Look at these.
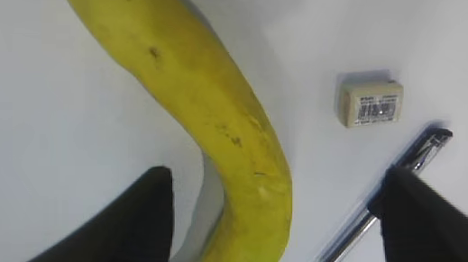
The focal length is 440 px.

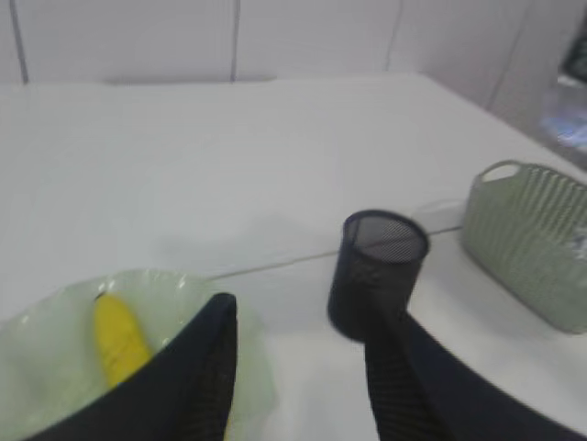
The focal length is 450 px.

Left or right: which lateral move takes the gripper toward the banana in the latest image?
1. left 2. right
1
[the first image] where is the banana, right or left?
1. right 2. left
2
